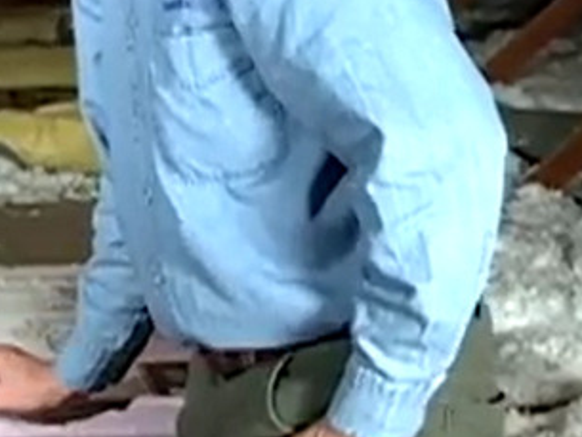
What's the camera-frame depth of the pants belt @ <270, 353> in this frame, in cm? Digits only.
316.5

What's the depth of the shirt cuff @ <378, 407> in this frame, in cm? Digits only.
295.8

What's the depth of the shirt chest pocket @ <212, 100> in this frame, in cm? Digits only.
307.7

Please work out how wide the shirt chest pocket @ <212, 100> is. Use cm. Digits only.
10.8

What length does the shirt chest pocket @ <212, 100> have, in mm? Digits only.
166

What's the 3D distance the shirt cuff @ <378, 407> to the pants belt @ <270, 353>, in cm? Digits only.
22.8

